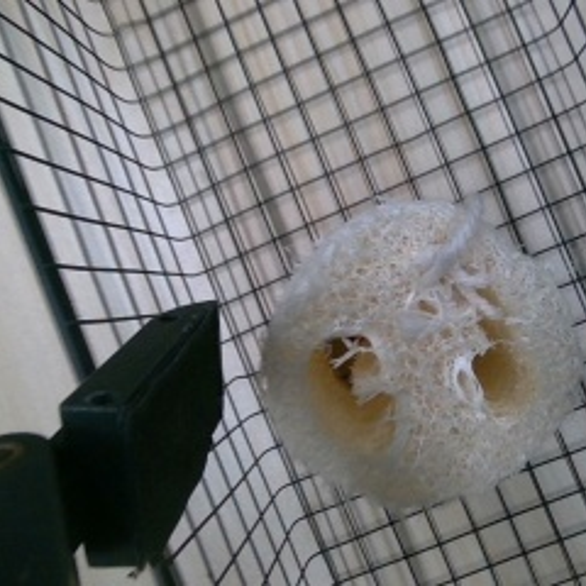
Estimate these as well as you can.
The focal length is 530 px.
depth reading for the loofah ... 4 in
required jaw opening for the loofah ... 2 in
